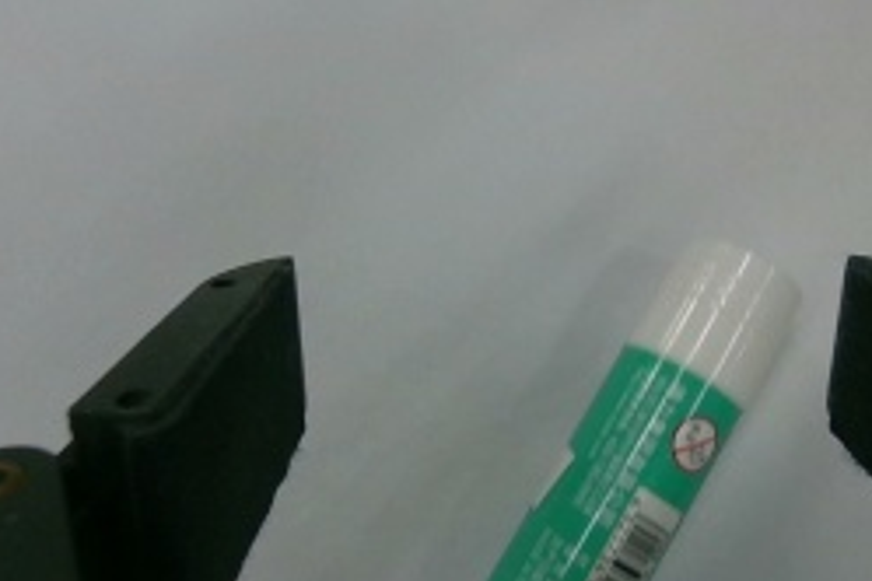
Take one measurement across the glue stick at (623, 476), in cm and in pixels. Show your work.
Physical size ≈ 2.3 cm
Edge pixels: (570, 445), (685, 512)
Size in pixels = √((685 − 570)² + (512 − 445)²) = 133 px
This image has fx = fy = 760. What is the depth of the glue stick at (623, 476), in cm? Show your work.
Depth = focal length × physical size ÷ size in pixels = 760 × 2.3 ÷ 133 = 13.1 cm
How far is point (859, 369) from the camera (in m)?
0.095
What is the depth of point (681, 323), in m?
0.142
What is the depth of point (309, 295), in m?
0.167
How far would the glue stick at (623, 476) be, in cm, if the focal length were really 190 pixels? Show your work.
Depth = focal length × physical size ÷ size in pixels = 190 × 2.3 ÷ 133 = 3.3 cm
